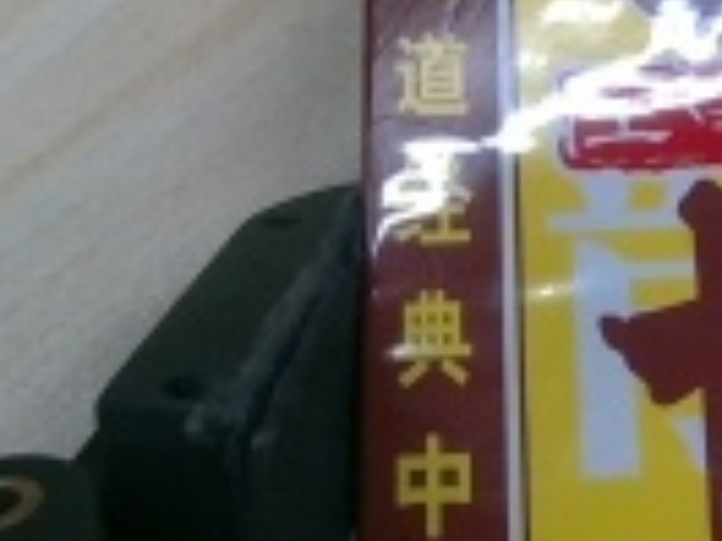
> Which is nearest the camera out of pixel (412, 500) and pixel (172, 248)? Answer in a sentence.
Between pixel (412, 500) and pixel (172, 248), the one closer to the camera is pixel (412, 500).
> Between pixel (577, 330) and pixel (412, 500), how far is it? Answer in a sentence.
Taking depth into account, pixel (412, 500) and pixel (577, 330) are 15mm apart.
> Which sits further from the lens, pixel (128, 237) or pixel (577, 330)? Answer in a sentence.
Of the pair pixel (577, 330) and pixel (128, 237), the one farther out is pixel (128, 237).
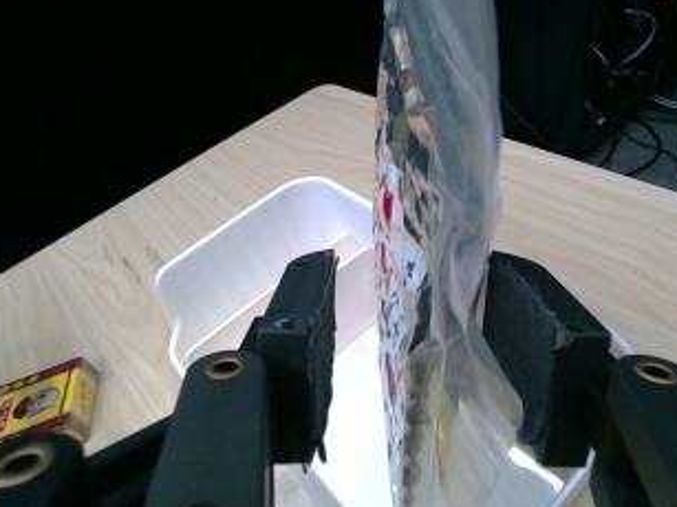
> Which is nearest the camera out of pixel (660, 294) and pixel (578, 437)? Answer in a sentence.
Between pixel (660, 294) and pixel (578, 437), the one closer to the camera is pixel (578, 437).
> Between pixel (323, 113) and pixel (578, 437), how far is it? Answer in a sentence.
Taking depth into account, pixel (578, 437) and pixel (323, 113) are 556mm apart.
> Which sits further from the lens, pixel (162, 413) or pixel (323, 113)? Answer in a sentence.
Of the pair pixel (323, 113) and pixel (162, 413), the one farther out is pixel (323, 113).
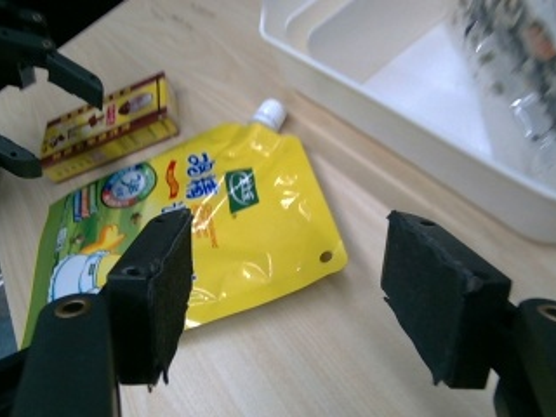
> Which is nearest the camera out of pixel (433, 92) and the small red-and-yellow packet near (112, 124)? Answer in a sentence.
Between pixel (433, 92) and the small red-and-yellow packet near (112, 124), the one closer to the camera is pixel (433, 92).
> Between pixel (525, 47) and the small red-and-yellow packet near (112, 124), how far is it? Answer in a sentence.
Taking depth into account, the small red-and-yellow packet near (112, 124) and pixel (525, 47) are 275mm apart.
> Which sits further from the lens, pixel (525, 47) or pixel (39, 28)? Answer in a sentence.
Of the pair pixel (39, 28) and pixel (525, 47), the one farther out is pixel (39, 28).
